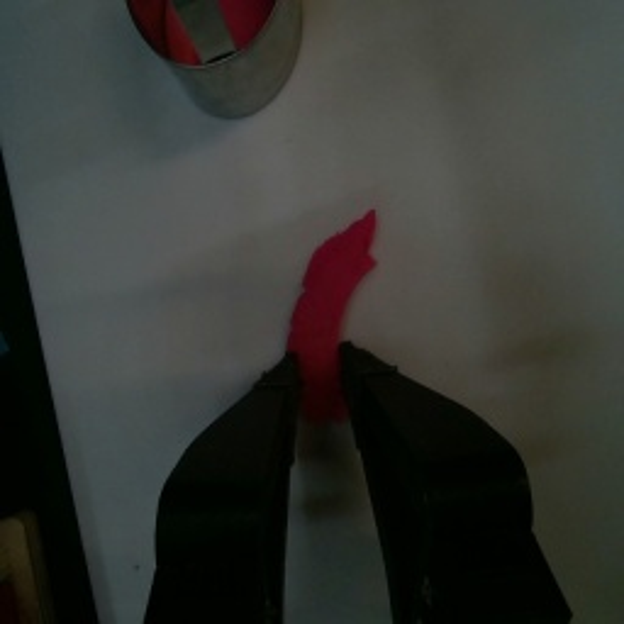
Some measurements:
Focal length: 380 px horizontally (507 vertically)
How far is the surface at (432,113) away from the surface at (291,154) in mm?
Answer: 48mm
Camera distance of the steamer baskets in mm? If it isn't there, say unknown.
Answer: unknown
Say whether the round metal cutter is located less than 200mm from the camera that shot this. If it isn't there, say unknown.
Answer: Yes
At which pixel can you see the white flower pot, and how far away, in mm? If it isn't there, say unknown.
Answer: unknown
